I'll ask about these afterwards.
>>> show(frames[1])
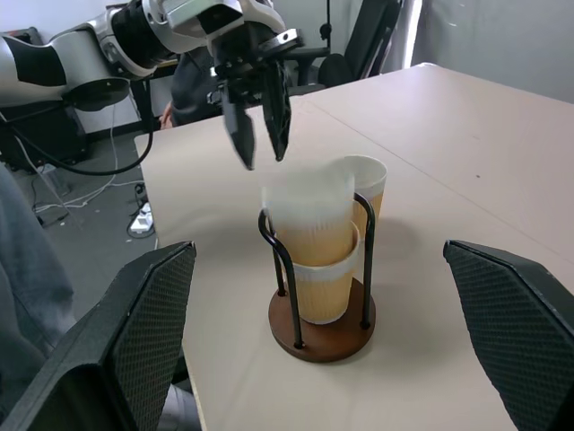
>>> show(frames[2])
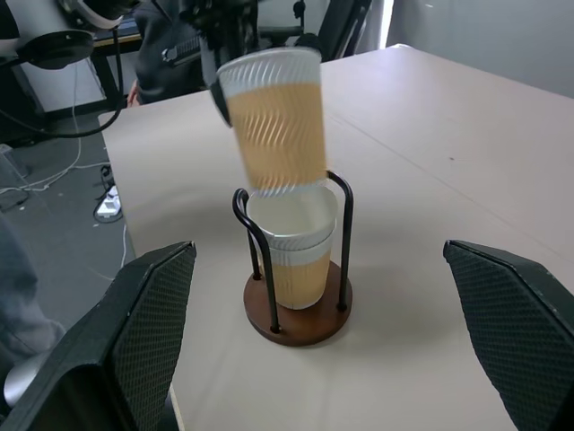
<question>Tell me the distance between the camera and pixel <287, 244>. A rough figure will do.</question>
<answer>Looks like 254 millimetres.</answer>
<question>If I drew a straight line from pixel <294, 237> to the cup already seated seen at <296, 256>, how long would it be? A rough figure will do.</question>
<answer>Estimated: 19 millimetres.</answer>
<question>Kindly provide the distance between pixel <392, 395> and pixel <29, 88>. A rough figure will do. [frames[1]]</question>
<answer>About 413 millimetres, straight-line.</answer>
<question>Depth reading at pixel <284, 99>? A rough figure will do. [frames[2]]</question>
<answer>216 millimetres.</answer>
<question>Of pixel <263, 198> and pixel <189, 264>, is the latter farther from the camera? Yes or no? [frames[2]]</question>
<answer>No.</answer>
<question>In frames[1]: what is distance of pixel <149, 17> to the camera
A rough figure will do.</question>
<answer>About 321 millimetres.</answer>
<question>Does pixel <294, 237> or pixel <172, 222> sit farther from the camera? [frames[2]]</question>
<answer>Pixel <172, 222> is the more distant one.</answer>
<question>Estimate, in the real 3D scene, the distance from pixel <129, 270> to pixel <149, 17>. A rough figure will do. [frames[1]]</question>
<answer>Somewhere around 323 millimetres.</answer>
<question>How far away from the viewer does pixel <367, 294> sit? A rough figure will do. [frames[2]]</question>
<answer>About 331 millimetres from the camera.</answer>
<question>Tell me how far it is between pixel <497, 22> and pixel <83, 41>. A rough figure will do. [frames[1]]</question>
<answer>Roughly 982 millimetres in a straight line.</answer>
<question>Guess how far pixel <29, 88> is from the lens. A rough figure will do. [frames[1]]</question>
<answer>It's 323 millimetres away.</answer>
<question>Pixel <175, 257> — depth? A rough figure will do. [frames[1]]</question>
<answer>Approximately 87 millimetres.</answer>
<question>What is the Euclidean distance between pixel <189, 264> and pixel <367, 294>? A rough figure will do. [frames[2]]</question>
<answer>Best guess: 264 millimetres.</answer>
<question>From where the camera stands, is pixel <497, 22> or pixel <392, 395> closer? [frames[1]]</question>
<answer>Pixel <392, 395>, by the look of it.</answer>
